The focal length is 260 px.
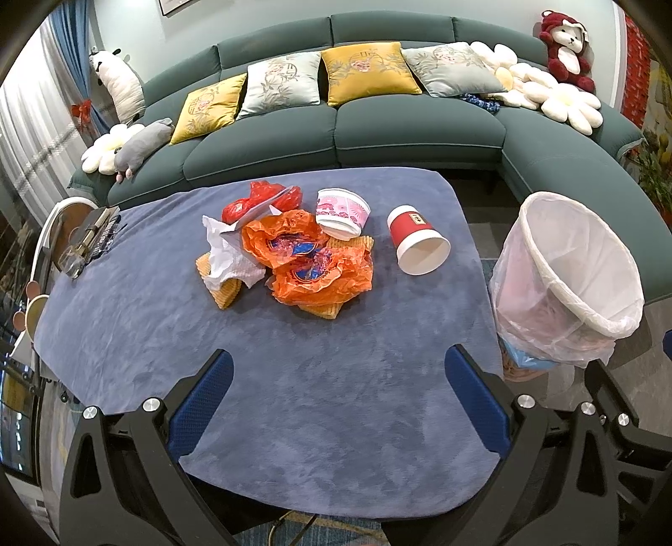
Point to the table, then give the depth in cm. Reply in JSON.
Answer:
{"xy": [294, 420], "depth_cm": 24.6}

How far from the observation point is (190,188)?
3.343 ft

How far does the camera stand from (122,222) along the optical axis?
0.600 metres

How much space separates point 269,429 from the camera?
242mm

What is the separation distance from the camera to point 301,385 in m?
0.271

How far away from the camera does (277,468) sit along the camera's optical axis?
21.3 cm

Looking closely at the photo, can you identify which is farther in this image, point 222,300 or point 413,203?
point 413,203

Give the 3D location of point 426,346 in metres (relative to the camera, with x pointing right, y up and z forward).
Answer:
(0.103, -0.085, 0.276)

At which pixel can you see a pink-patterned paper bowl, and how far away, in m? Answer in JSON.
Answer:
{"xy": [342, 212], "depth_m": 0.362}

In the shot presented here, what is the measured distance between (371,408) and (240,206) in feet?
1.210

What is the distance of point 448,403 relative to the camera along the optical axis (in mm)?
231

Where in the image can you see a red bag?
(259, 198)

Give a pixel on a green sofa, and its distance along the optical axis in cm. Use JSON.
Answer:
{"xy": [378, 135], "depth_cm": 84.0}

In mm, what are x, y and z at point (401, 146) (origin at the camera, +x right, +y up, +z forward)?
(239, 466, 852)

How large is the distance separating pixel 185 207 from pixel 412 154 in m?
0.791

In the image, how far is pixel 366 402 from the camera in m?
0.249

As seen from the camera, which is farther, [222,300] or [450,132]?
[450,132]

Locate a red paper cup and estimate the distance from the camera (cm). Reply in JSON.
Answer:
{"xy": [416, 242], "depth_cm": 29.7}

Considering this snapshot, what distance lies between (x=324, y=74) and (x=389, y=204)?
1.068 m

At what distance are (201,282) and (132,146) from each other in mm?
1270

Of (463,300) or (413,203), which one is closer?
(463,300)

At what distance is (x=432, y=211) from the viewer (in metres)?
0.413

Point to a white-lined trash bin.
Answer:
(567, 273)
